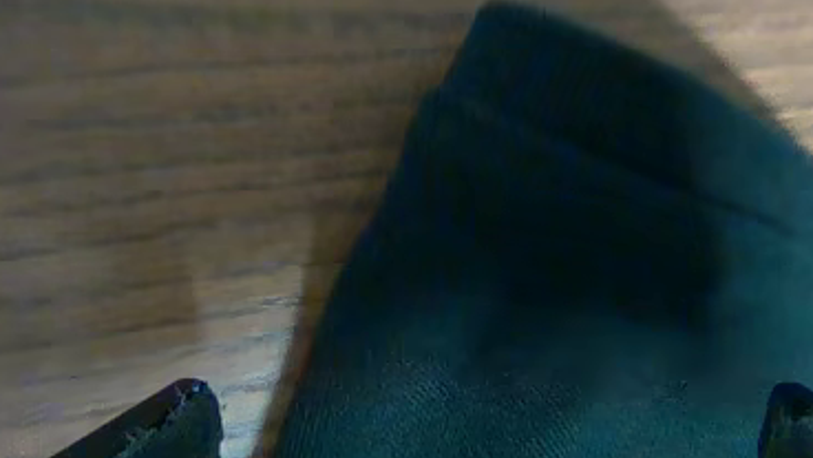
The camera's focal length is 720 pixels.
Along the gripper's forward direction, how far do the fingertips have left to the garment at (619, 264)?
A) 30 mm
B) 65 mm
A) 30 mm

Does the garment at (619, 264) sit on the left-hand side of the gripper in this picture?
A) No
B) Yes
A) No

